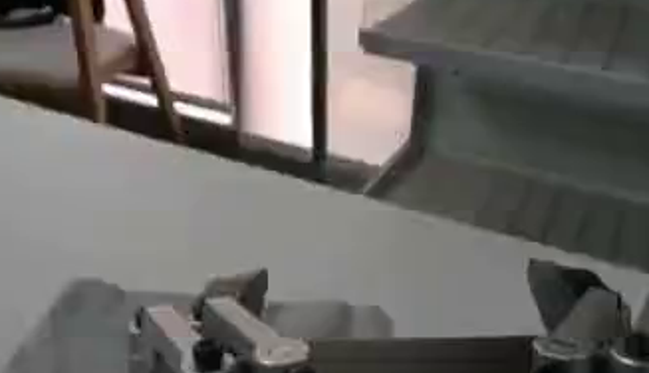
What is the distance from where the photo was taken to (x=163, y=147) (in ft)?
1.741

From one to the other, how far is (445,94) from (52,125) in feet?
3.054

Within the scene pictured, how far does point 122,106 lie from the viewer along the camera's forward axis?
2310 mm

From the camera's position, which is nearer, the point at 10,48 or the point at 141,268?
the point at 141,268

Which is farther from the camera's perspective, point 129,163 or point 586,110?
point 586,110

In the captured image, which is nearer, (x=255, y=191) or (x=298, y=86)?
(x=255, y=191)

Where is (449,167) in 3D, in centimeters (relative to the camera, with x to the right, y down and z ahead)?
(26.1, -4.0, 134.7)

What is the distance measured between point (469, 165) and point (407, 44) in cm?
47.2

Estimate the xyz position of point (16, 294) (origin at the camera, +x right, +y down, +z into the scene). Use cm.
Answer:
(-16.7, 5.8, 38.0)

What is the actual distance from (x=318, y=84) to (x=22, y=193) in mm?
538

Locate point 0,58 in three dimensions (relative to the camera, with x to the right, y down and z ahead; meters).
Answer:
(-0.786, -0.315, 1.663)

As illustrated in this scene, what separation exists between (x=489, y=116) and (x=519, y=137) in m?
0.075

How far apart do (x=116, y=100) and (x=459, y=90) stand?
139.8 centimetres

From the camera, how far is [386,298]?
1.217 feet

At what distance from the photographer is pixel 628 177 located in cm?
123.6

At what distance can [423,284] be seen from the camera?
38.0 cm

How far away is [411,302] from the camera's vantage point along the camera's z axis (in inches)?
14.44

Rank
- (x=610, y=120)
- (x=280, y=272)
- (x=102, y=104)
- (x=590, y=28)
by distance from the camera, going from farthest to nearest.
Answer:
(x=102, y=104), (x=610, y=120), (x=590, y=28), (x=280, y=272)

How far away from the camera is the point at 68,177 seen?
1.611 ft

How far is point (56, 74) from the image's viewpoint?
5.239 feet

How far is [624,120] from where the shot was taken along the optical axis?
119.1 cm

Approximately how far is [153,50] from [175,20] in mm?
351

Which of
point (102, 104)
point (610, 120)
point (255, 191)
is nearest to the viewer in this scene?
point (255, 191)
